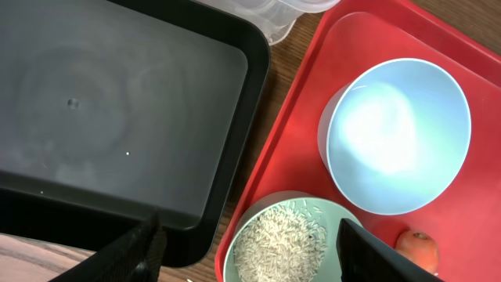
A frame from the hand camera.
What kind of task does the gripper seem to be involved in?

Handling bowls or food items

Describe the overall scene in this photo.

A black rectangular tray sits on the left of a wooden surface, next to a red tray or board on the right. On the red area are a light blue bowl, a second pale bowl holding a whitish, grainy substance, and a small orange-brown item. Dark gripper fingers reach in from the bottom edge, and part of a clear plastic container shows at the top.

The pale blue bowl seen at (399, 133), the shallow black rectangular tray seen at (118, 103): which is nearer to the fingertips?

It's the shallow black rectangular tray.

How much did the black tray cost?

Can't tell from the photo

